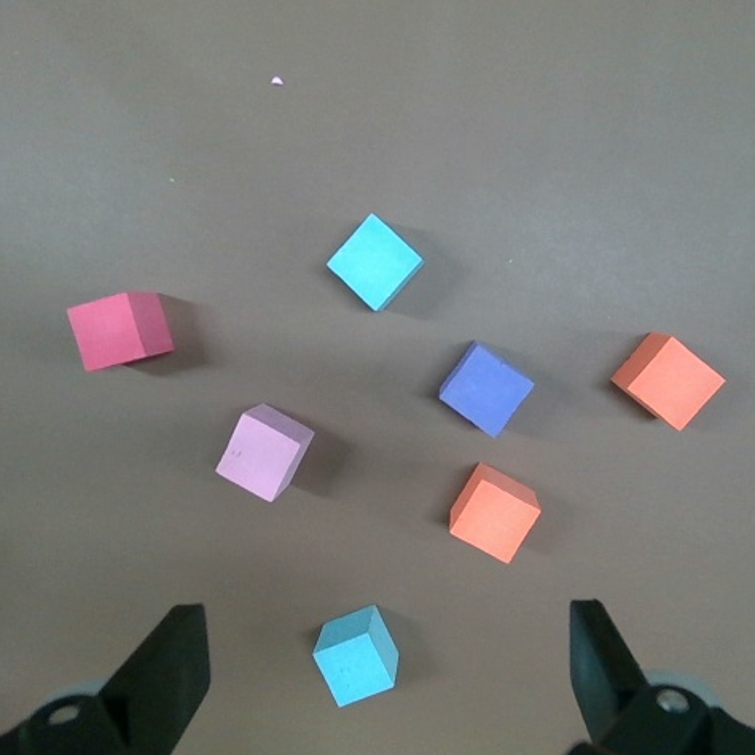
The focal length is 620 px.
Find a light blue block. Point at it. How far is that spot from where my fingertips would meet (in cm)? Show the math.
Where the fingertips would meet: at (389, 609), depth ≈ 16.4 cm
Light blue block: at (355, 653), depth ≈ 58.2 cm
Forward = object depth − fingertip depth = 58.2 − 16.4 = 41.8 cm
Right of the fingertips ≈ -6.0 cm
Down from the fingertips ≈ 19.5 cm
Distance = √(forward² + right² + down²) = √(41.8² + (-6.0)² + 19.5²) = 46.5 cm
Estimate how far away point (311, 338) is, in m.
0.60
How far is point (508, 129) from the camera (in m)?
0.56
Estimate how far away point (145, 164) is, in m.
0.59
